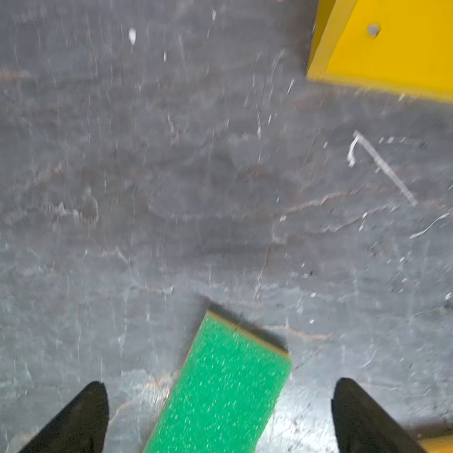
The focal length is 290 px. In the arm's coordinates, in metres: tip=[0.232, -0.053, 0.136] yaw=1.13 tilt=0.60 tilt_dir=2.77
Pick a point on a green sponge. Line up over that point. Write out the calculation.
Green sponge: pixel (199, 449)
Going straight down, the gripper lands at: (225, 335)
Error right in the image ≈ -0.018 m
Error up in the image ≈ -0.072 m
Image right, in the arm's axes = (cos(yaw), sin(yaw)) = (cos(1.13), sin(1.13)) = (0.427, 0.904)
Image up, in the arm's axes = (-sin(yaw), cos(yaw)) = (-0.904, 0.427)
Move = error right × image right + error up × image up = -0.018 × (0.427, 0.904) + (-0.072) × (-0.904, 0.427) = (0.057, -0.047) m
Target = tip + move = (0.232, -0.053) + (0.057, -0.047) = (0.289, -0.100) m
Distance to move = √(0.057² + (-0.047)²) = 0.074 m
Lined up to begin with (within 0.02 m)? 0.074 ≥ 0.02, so no
